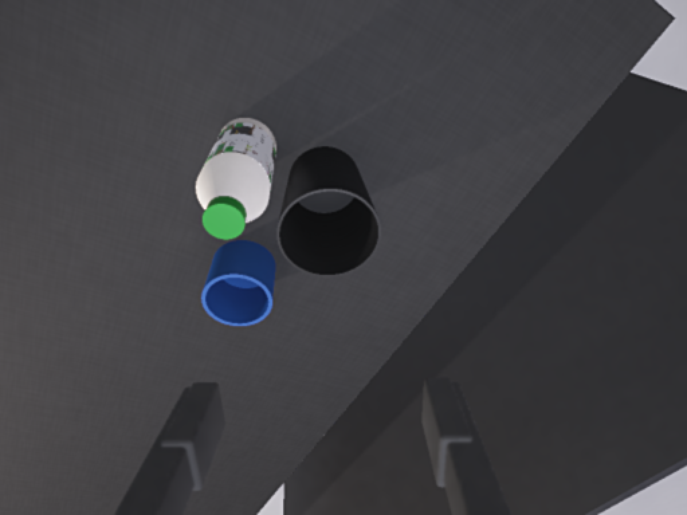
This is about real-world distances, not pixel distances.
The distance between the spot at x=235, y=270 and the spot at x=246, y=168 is 152 millimetres.
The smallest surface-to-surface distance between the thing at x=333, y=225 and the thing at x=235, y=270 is 71 millimetres.
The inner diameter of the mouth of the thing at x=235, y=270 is 70 millimetres.
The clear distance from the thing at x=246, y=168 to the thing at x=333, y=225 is 14 millimetres.
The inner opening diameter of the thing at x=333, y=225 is 88 millimetres.
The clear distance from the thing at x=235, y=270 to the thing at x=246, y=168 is 88 millimetres.
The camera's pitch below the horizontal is 54 degrees.
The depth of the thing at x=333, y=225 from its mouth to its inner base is 107 millimetres.
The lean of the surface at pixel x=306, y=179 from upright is 3 degrees.
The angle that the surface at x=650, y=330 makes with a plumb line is 0 degrees.
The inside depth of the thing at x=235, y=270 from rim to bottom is 64 millimetres.
